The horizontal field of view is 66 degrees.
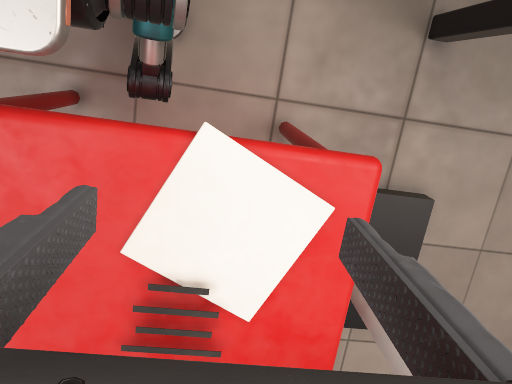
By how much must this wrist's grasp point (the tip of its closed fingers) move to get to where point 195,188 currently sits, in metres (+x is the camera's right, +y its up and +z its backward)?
(-0.050, 0.021, -0.229)

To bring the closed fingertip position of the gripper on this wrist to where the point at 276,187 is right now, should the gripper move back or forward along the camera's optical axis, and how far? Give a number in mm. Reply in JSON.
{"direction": "forward", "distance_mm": 238}

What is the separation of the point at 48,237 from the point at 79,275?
35.3 centimetres

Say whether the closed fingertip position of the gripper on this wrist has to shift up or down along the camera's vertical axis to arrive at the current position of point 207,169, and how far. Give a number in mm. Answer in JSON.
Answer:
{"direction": "up", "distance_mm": 41}

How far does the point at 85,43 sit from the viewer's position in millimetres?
802

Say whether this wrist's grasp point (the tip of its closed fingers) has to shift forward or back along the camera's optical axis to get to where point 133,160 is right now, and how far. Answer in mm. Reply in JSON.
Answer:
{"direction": "forward", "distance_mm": 218}

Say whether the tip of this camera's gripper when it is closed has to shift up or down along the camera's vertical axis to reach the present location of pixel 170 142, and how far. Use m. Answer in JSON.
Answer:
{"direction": "up", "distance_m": 0.070}

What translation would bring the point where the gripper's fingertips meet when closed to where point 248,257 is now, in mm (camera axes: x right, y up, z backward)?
(8, -61, -260)

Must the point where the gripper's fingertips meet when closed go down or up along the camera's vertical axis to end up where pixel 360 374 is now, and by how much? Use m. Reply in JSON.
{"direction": "down", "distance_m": 0.019}

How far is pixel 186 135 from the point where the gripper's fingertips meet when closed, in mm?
241

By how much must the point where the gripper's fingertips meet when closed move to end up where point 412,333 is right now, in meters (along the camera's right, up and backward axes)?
(0.070, -0.032, 0.072)

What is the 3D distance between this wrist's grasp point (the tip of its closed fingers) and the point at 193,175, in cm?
23.4

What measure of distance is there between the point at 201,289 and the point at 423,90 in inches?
27.98

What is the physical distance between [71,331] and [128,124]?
0.861 ft

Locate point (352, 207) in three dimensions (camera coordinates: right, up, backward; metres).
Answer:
(0.114, -0.018, -0.465)

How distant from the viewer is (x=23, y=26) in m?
0.333

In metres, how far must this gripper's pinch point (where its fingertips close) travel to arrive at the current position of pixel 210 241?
0.255

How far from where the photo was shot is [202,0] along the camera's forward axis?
2.621 feet

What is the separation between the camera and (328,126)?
89.8cm

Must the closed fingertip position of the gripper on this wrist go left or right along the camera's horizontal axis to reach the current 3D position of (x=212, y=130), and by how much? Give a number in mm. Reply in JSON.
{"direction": "left", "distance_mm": 30}
